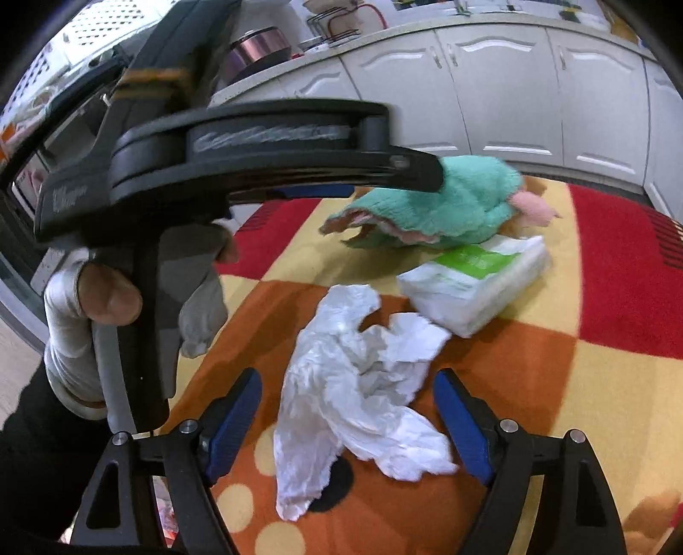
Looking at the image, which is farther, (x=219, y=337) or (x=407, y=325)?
(x=219, y=337)

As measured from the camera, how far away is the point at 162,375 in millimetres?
107

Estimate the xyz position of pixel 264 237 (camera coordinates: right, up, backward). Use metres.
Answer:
(-0.091, 0.076, -0.290)

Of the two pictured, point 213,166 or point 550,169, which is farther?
point 550,169

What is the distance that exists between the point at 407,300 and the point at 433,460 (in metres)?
0.091

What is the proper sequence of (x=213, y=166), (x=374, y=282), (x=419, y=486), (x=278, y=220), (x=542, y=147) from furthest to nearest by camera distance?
(x=542, y=147) > (x=278, y=220) > (x=374, y=282) > (x=419, y=486) > (x=213, y=166)

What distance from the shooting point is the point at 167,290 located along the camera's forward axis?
0.098 m

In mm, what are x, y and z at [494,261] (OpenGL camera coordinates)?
(73, 20, -112)

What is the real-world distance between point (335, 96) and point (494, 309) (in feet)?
3.758

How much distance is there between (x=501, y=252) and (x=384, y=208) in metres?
0.066

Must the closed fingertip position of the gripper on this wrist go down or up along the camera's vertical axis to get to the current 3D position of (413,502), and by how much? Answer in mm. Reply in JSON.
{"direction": "down", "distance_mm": 48}

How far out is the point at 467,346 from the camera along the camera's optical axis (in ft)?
0.389

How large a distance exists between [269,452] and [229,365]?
8.2 cm

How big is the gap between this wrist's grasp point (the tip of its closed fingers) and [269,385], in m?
0.058

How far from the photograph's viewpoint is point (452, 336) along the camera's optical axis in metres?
0.125

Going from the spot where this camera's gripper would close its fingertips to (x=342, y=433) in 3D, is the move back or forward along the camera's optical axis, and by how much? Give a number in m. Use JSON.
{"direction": "back", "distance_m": 0.033}

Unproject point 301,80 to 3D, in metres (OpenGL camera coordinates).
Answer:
(-0.153, 0.813, -0.701)

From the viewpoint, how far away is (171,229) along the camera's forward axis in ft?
0.299

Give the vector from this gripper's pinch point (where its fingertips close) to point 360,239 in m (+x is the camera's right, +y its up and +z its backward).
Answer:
(0.011, 0.079, -0.045)

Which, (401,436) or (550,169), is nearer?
(401,436)

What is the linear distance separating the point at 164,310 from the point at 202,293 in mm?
21

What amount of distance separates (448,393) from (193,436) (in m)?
0.094

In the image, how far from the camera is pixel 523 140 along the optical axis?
2.534 feet

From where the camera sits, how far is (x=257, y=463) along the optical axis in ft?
0.413

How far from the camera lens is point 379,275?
0.175m

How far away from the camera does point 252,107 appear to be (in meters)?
0.053

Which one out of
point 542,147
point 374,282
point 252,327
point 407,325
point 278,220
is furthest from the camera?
point 542,147
